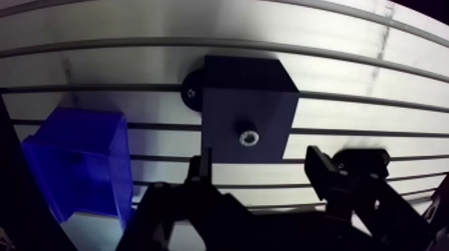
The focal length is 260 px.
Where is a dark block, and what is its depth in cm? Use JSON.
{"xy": [247, 110], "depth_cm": 19.6}
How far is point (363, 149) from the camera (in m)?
0.319
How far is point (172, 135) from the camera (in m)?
0.297
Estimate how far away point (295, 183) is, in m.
0.354
